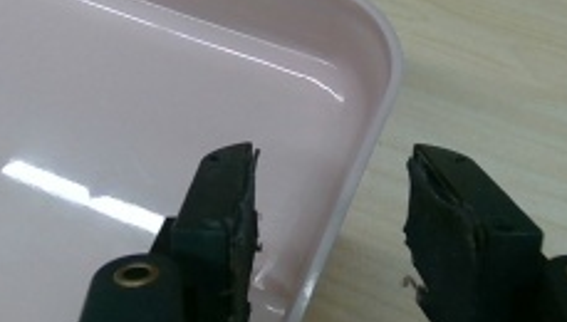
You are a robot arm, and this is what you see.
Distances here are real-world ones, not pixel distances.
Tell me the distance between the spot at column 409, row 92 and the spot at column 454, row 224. Approximately 15.7 cm
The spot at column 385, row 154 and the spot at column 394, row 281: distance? Approximately 5.1 cm
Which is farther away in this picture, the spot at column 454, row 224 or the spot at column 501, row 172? The spot at column 501, row 172
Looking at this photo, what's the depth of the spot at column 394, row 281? Approximately 20.5 cm
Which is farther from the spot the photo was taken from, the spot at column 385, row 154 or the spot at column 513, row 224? The spot at column 385, row 154
